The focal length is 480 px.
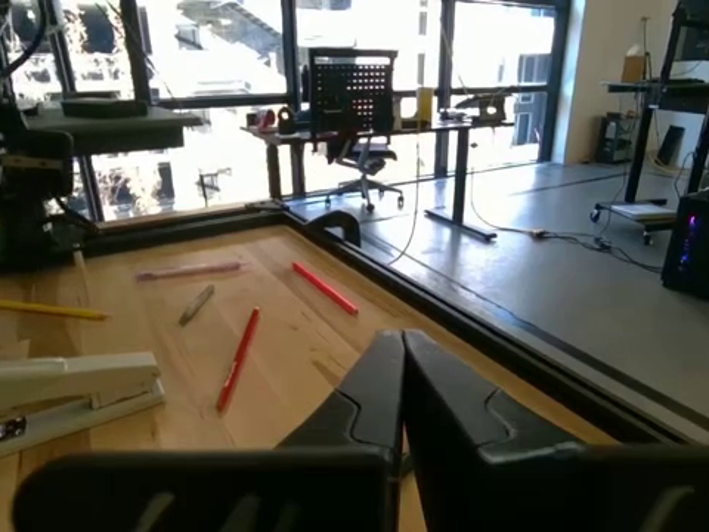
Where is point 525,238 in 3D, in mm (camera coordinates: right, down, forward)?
(1165, -186, 3256)

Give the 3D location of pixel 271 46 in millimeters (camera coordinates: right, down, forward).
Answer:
(-637, -1674, 3655)

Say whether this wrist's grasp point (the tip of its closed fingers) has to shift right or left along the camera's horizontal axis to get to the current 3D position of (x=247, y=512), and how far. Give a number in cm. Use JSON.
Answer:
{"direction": "left", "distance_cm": 2.0}

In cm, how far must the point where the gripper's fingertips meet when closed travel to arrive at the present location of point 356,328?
38.1

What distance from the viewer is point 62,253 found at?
66.0cm

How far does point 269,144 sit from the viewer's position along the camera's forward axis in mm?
2555

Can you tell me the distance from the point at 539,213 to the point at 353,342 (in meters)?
3.666

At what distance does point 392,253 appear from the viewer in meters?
3.063

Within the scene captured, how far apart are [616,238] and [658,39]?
9.082ft

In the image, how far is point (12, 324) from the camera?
0.504 m

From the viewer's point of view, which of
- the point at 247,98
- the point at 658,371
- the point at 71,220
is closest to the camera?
the point at 71,220

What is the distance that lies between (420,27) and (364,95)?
227.3 cm

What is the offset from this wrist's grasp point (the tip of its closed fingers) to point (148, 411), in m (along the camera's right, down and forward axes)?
(-0.172, 0.094, 0.263)

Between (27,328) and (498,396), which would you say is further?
(27,328)

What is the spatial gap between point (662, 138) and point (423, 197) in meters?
2.251

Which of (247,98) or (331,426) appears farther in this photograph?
(247,98)

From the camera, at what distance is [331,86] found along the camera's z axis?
2.394 meters

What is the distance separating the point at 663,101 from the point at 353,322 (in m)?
3.281

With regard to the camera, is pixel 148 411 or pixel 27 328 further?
pixel 27 328

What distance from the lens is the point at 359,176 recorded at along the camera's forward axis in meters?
4.199

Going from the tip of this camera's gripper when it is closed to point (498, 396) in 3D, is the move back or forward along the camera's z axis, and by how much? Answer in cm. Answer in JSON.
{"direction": "back", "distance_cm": 3.6}

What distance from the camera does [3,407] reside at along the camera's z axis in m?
0.322

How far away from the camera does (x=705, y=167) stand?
289.9cm

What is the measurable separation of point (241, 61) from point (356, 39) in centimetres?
105.6

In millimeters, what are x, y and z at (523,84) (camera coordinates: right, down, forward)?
(1799, -1925, 5062)

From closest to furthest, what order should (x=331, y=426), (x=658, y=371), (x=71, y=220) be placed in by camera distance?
(x=331, y=426) → (x=71, y=220) → (x=658, y=371)

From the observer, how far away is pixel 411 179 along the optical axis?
4.446 meters
